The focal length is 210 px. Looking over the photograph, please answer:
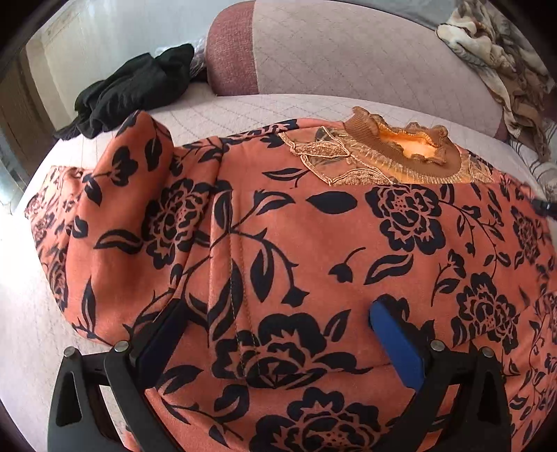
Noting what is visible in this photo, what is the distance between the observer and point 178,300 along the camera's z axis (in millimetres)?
103

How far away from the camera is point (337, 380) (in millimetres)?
88

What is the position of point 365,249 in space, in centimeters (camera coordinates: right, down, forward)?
(5.5, 0.7, 12.5)

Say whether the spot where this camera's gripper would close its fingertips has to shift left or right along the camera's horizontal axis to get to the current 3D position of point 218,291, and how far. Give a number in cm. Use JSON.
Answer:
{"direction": "left", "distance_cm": 3.1}

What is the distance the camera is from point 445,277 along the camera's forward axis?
4.43 inches

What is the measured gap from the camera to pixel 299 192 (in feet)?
0.499

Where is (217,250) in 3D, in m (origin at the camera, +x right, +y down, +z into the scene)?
(-0.036, 0.007, 0.123)

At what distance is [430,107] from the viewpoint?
11.64 inches

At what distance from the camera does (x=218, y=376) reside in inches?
3.19

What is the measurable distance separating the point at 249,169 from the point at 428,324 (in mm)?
175

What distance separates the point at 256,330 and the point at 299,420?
0.053m

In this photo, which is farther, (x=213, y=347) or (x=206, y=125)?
(x=206, y=125)

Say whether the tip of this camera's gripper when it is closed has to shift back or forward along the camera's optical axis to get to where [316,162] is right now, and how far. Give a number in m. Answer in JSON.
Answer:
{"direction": "forward", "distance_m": 0.041}

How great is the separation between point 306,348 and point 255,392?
0.035 metres

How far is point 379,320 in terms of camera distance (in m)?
0.094

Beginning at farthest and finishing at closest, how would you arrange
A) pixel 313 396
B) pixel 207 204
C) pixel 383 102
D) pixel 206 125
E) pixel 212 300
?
pixel 383 102, pixel 206 125, pixel 207 204, pixel 212 300, pixel 313 396

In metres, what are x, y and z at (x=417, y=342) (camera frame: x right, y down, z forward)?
(0.056, 0.042, 0.065)

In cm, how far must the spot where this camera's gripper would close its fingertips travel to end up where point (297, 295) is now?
2.4

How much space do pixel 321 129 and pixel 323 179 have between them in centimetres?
6.8

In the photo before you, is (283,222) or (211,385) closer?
(211,385)

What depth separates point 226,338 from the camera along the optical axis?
9.4 centimetres

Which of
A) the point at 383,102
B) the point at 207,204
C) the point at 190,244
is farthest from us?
the point at 383,102

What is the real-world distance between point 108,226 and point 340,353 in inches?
5.99

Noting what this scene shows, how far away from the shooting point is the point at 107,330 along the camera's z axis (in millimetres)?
85

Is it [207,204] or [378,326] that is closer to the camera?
[378,326]

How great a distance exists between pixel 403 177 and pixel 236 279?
0.542 ft

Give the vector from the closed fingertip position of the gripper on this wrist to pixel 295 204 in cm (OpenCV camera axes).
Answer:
(1.2, -5.7, 0.5)
